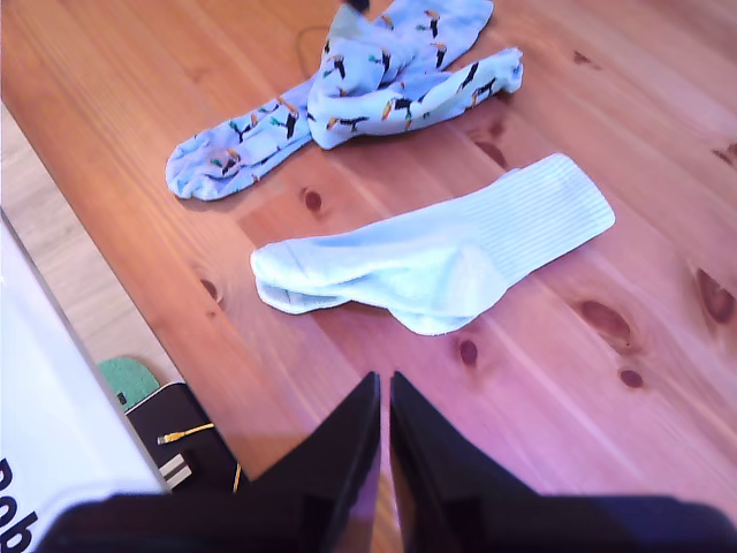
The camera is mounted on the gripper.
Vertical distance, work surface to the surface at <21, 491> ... 2 centimeters
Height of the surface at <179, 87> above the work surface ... 0 centimeters
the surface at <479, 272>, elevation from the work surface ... 2 centimeters
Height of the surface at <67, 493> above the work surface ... 2 centimeters
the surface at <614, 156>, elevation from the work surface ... 0 centimeters
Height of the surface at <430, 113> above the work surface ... 2 centimeters
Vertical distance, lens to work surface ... 32 centimeters
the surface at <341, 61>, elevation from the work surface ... 3 centimeters
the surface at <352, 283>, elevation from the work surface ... 4 centimeters
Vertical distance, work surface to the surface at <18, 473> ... 2 centimeters
